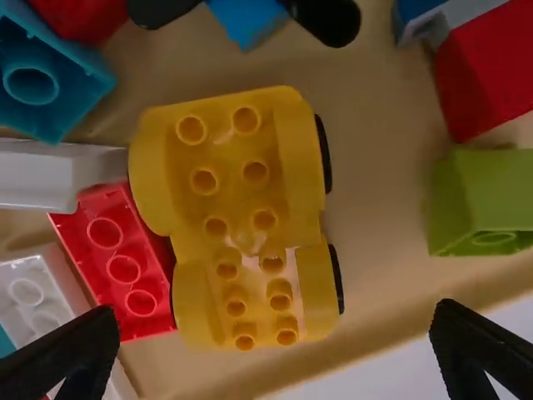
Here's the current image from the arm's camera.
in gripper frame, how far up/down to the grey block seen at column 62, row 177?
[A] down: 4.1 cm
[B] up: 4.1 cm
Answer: [B] up: 4.1 cm
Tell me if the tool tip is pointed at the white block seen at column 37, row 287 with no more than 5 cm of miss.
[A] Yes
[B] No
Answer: [B] No
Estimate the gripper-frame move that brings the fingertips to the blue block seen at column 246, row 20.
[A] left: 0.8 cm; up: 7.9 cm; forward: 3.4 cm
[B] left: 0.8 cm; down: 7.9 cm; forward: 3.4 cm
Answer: [A] left: 0.8 cm; up: 7.9 cm; forward: 3.4 cm
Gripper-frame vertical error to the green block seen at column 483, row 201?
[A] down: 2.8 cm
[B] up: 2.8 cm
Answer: [B] up: 2.8 cm
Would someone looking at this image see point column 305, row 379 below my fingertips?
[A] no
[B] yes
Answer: [B] yes
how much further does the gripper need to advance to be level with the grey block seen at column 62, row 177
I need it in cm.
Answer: 1.1 cm
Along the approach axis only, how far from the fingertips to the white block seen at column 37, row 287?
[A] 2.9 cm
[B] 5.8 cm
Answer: [A] 2.9 cm
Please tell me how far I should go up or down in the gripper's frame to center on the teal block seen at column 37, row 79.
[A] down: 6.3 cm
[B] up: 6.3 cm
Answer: [B] up: 6.3 cm
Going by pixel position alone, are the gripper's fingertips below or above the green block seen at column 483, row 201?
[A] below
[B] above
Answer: [A] below
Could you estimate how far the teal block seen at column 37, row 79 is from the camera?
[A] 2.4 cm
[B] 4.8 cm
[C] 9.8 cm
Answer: [C] 9.8 cm
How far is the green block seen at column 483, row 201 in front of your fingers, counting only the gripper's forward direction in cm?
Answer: 2.3 cm
